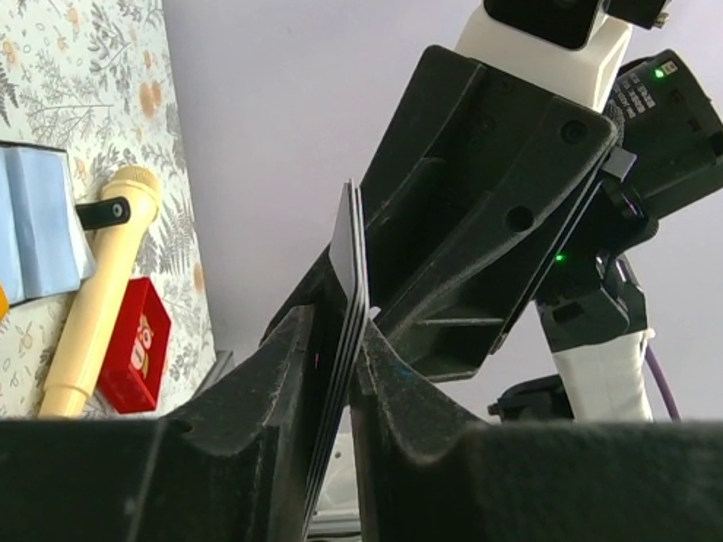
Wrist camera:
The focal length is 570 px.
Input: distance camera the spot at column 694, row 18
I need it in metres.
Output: I'd say 0.721m.
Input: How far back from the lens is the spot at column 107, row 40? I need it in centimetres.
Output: It's about 52.9cm away.
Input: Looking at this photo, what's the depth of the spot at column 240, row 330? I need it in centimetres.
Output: Maybe 85.8cm.
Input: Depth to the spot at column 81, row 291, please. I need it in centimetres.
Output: 41.2cm, roughly.
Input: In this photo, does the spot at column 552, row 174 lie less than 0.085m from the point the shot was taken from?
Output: no
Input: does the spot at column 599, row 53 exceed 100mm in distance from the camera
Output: yes
